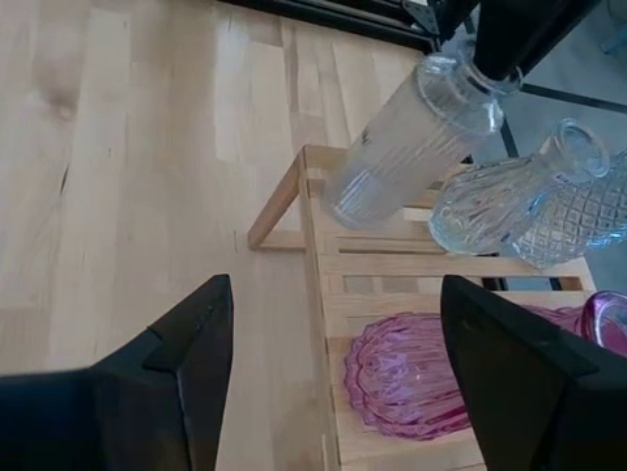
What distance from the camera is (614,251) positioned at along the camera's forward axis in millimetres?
2067

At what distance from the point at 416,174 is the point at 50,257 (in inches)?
12.68

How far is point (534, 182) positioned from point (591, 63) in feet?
10.222

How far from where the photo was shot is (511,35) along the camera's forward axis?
0.184m

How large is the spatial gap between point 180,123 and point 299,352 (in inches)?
10.95

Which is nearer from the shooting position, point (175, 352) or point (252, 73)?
point (175, 352)

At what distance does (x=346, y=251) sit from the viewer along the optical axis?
287 millimetres

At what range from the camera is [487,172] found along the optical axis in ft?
0.891

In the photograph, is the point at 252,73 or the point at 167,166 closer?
the point at 167,166

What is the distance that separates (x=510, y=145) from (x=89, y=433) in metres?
2.294

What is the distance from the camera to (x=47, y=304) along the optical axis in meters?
0.351

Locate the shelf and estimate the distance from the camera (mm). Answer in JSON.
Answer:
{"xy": [325, 249], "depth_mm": 281}

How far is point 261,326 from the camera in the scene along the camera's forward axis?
16.40 inches

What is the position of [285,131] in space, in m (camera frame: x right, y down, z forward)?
(-0.035, -0.127, 0.516)

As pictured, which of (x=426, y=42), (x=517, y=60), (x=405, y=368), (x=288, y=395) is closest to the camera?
(x=517, y=60)

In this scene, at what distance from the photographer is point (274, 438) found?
0.382 meters

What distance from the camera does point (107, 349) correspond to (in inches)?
14.04

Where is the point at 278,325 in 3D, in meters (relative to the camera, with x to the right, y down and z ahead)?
(-0.035, 0.089, 0.424)
